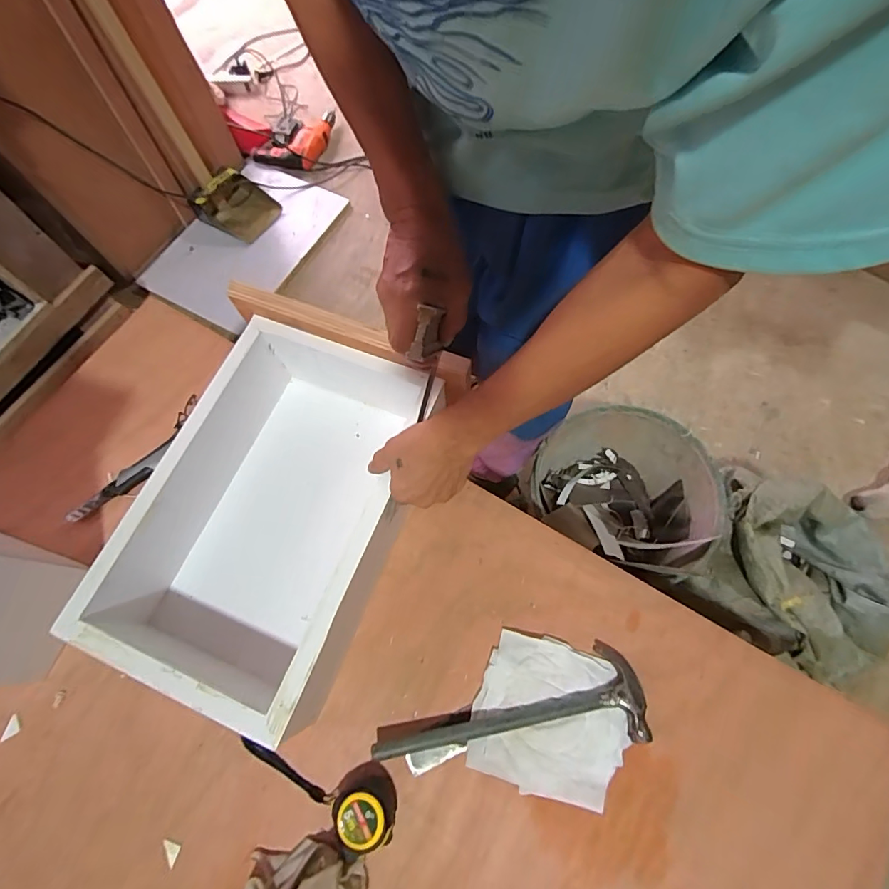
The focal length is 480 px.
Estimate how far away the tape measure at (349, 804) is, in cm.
52.3
